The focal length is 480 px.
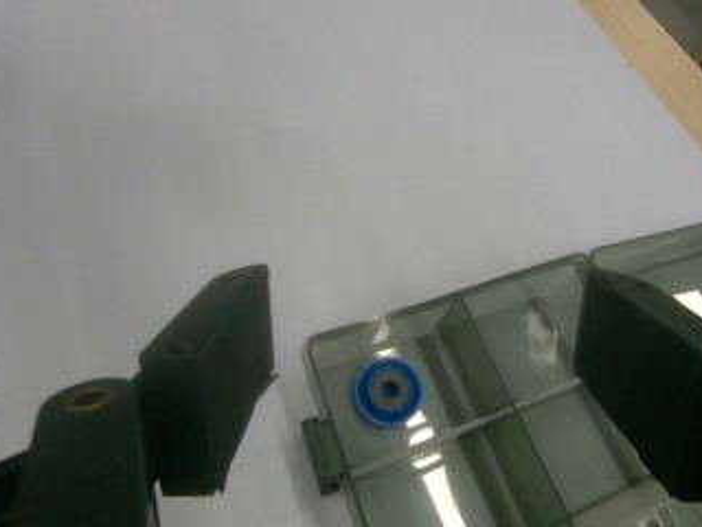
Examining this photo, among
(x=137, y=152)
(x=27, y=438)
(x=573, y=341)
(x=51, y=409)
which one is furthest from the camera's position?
(x=137, y=152)

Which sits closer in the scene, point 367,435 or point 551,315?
point 367,435

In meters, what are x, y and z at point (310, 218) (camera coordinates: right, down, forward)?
(-0.020, -0.023, 0.249)

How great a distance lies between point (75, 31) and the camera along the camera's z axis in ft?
0.962

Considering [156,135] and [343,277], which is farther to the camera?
[156,135]

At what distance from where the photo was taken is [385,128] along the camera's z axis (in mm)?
285

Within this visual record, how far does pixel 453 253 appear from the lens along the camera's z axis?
0.248m

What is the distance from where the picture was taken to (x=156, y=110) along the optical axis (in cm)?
27.2

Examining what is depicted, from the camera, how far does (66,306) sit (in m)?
0.215

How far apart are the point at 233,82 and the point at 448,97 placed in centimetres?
13.4

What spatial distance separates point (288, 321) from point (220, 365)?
0.150 metres

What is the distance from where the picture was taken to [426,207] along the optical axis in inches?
10.27

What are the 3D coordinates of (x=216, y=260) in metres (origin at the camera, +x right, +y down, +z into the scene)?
(-0.064, -0.002, 0.232)

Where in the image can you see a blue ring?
[389,389]

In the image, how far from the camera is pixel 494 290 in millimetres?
199

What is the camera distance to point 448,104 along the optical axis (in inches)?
11.85

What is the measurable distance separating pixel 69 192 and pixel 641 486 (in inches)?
11.81

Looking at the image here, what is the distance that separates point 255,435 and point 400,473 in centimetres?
6.1
